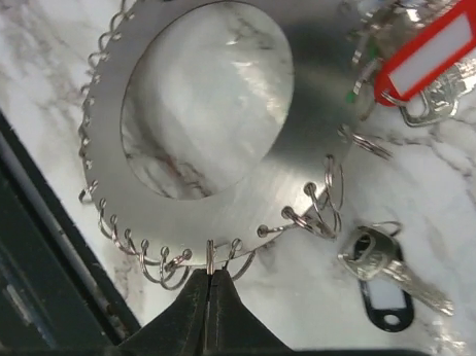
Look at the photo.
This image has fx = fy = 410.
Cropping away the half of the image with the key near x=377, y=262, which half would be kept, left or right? Left.
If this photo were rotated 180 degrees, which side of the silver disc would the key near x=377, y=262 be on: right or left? Left.
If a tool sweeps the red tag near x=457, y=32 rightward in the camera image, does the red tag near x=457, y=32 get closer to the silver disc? No.
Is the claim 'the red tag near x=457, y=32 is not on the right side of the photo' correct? No.
